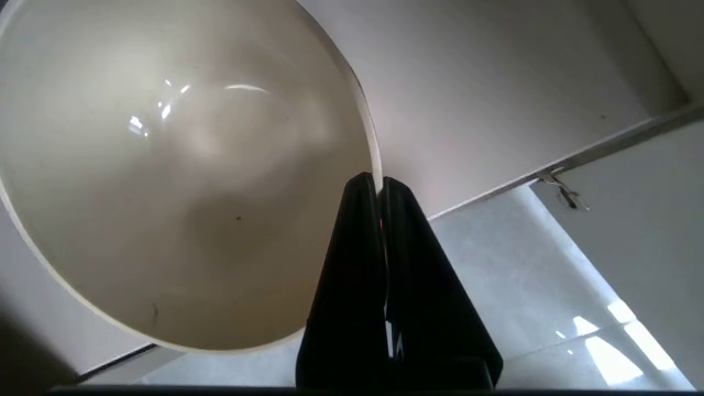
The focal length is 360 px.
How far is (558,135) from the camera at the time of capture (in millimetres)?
175

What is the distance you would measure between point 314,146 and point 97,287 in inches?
4.55

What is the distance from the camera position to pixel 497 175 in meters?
0.18

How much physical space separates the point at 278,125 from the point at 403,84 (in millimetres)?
71

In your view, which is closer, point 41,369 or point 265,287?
point 265,287

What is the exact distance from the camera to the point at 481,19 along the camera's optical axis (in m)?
0.19

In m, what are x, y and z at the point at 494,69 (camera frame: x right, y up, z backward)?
(0.074, 0.065, -0.183)

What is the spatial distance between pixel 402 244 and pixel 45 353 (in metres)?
0.30

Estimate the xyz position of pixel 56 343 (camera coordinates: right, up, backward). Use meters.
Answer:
(-0.210, -0.105, -0.256)

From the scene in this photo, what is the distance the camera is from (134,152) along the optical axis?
182mm

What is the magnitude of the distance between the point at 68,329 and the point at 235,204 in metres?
0.17

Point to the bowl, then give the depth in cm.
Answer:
[176,154], 19.2 cm

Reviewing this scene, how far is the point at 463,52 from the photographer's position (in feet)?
0.62

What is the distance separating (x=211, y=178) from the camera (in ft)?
0.64

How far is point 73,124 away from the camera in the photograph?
16.2cm

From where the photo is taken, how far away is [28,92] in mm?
147
